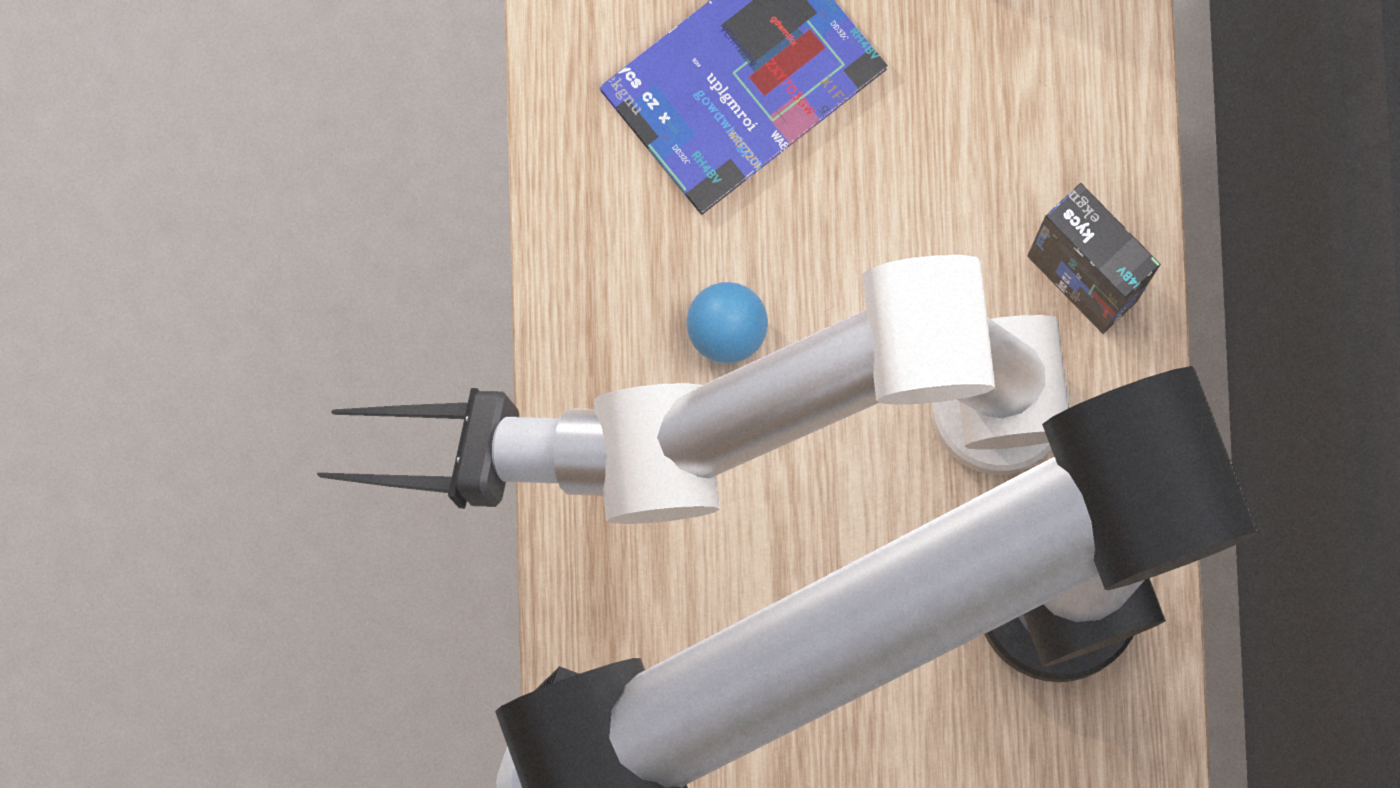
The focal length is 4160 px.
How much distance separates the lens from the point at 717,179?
341.9 centimetres

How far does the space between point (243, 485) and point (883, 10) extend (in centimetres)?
105.1

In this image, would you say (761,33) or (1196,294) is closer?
(761,33)

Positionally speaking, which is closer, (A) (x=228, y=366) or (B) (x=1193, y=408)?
(B) (x=1193, y=408)

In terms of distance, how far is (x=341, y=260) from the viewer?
423.8 centimetres

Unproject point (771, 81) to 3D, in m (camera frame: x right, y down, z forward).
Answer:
(0.059, -0.258, 3.431)

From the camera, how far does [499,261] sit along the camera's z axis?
423.9 cm

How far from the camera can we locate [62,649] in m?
4.179

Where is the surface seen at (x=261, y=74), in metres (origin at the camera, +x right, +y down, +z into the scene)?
(-0.450, -0.328, 4.267)

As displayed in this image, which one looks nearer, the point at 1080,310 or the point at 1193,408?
the point at 1193,408

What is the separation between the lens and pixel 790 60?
343.4cm

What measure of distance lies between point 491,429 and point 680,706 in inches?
21.26

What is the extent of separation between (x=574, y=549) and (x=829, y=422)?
435 mm

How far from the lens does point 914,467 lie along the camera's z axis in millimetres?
3400

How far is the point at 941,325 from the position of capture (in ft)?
9.602

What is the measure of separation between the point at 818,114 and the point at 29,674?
1.190 m

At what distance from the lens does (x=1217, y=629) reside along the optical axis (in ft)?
13.732
